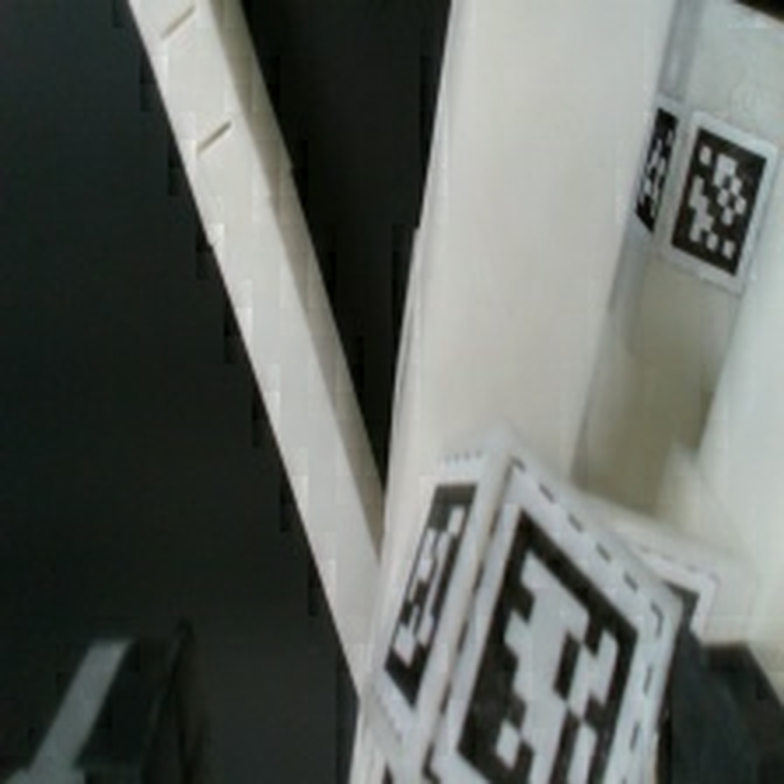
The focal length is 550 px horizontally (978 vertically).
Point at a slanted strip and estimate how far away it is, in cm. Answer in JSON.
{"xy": [264, 316], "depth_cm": 16.6}
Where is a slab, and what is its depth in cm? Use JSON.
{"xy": [526, 281], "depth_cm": 9.4}
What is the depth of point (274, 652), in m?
0.226
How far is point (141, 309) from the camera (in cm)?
19.8
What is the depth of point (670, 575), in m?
0.100
